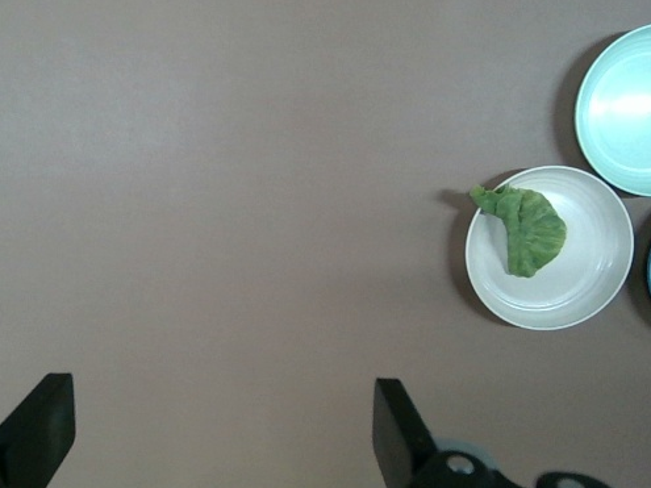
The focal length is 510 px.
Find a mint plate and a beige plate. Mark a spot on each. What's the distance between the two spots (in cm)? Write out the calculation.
Mint plate: at (633, 107), depth ≈ 59.7 cm
Beige plate: at (587, 278), depth ≈ 61.8 cm
Difference in the image plane ≈ 20.9 cm
Depth difference = 61.8 − 59.7 = 2.1 cm
Total distance = √(difference in the image plane² + depth difference²) = √(20.9² + 2.1²) = 21.0 cm
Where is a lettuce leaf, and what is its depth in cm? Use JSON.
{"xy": [522, 228], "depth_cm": 60.6}
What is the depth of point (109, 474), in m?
0.67
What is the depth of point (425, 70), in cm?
60.7
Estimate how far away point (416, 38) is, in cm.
60.4
